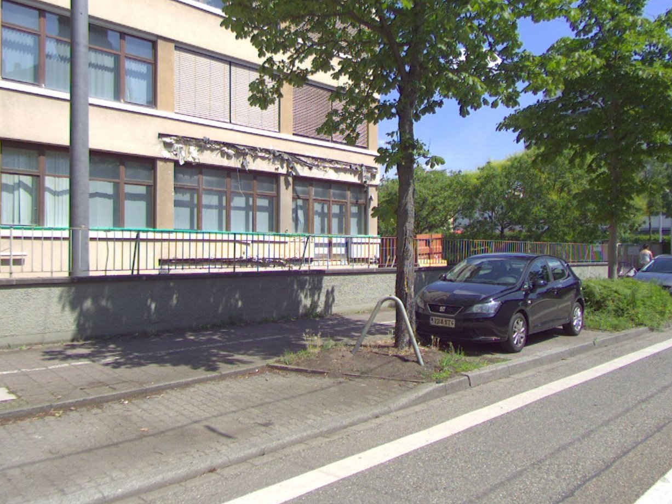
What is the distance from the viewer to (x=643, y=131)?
1465 centimetres

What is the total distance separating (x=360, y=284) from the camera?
42.1ft

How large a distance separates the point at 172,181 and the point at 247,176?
3954mm

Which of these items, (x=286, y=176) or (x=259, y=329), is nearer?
(x=259, y=329)

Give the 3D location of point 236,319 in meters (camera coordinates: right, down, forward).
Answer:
(-1.88, 1.22, 10.11)

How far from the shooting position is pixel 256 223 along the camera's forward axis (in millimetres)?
22701

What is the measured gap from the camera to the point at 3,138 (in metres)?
15.2

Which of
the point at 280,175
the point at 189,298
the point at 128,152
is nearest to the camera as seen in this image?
the point at 189,298

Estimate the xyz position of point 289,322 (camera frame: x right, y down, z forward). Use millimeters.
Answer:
(-906, 1298, 10365)

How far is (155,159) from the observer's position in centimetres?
1872

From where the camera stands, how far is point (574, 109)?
13369 millimetres

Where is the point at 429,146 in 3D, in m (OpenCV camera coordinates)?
(1.20, -1.32, 7.28)

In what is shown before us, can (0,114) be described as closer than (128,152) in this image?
Yes

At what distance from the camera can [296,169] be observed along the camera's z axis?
77.1ft

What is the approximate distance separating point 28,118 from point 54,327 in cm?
1050

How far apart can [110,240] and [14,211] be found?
3036 millimetres

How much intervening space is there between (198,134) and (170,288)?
1198 cm

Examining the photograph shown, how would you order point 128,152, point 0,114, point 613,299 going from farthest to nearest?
point 128,152 → point 0,114 → point 613,299

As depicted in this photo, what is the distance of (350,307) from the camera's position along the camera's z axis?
41.3 ft

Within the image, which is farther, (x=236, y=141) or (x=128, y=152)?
(x=236, y=141)

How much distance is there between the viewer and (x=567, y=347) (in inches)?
346

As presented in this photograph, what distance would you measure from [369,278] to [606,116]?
269 inches

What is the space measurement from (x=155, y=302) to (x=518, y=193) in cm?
3862
